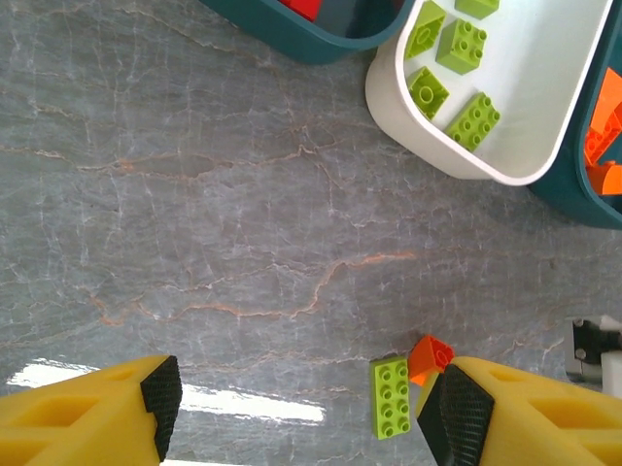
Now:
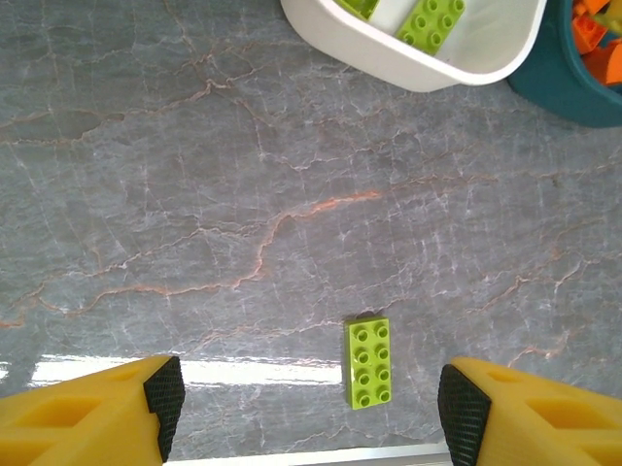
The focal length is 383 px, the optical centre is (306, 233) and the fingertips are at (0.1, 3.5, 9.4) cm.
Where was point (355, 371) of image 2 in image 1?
[380, 406]
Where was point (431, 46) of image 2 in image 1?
[472, 144]
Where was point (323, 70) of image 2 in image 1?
[386, 150]
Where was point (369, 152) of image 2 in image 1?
[412, 220]
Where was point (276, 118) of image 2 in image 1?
[346, 183]
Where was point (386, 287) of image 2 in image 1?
[410, 334]
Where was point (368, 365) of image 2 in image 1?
[391, 400]
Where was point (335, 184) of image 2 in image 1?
[383, 243]
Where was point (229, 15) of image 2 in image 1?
[324, 97]
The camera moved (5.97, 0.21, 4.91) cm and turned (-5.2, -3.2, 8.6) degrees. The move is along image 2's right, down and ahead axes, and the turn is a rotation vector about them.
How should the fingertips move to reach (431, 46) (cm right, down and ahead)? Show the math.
Same point in image 1: (472, 144)
Lens distortion: small
Without the rotation = (472, 144) rotated by (5.2, 3.2, -8.6) degrees = (484, 77)
Parallax in x = 484 - 431 = 53 px
Pixels from centre = 484 - 306 = 178 px
Depth = (focal length * move right - pixels from centre * move ahead) / parallax = (383 * 5.97 - 178 * 4.91) / 53 = (2286.51 - 873.98) / 53 = 1412.53 / 53 = 26.7 cm
Right of the camera ≈ 8.9 cm
Down from the camera ≈ -13.3 cm
Offset = (right, down, depth) - fingertips = (8.9, -13.3, 26.7) - (0.1, 3.5, 9.4) = (8.8, -16.8, 17.3) cm
Between the fingers? no
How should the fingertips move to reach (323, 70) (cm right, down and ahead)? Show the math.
Same point in image 1: (386, 150)
Lens distortion: small
Without the rotation = (386, 150) rotated by (5.2, 3.2, -8.6) degrees = (394, 98)
Parallax in x = 394 - 323 = 71 px
Pixels from centre = 394 - 306 = 88 px
Depth = (focal length * move right - pixels from centre * move ahead) / parallax = (383 * 5.97 - 88 * 4.91) / 71 = (2286.51 - 432.08) / 71 = 1854.43 / 71 = 26.1 cm
Right of the camera ≈ 1.2 cm
Down from the camera ≈ -11.3 cm
Offset = (right, down, depth) - fingertips = (1.2, -11.3, 26.1) - (0.1, 3.5, 9.4) = (1.1, -14.8, 16.7) cm
Between the fingers? no
